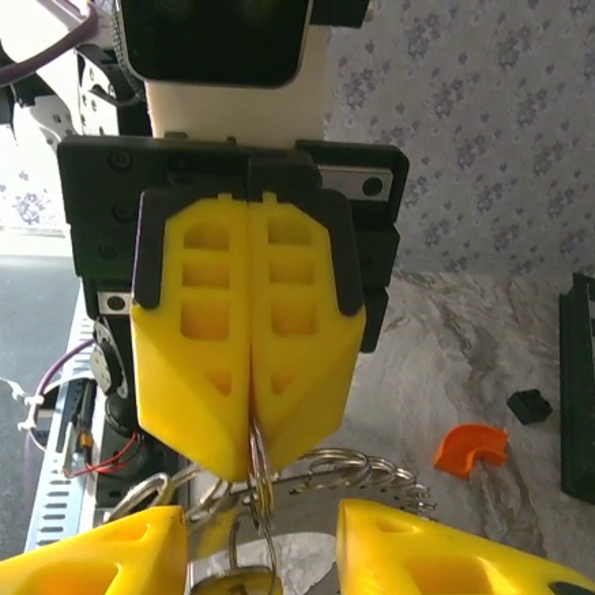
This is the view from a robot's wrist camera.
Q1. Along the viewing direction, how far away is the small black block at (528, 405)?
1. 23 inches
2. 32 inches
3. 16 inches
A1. 1.

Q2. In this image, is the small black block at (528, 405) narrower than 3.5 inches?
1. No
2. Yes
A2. 2.

